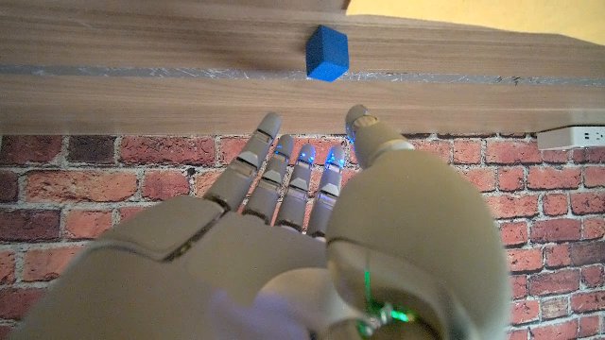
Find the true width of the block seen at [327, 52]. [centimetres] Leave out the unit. 3.5
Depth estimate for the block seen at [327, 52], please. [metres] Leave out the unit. 0.159
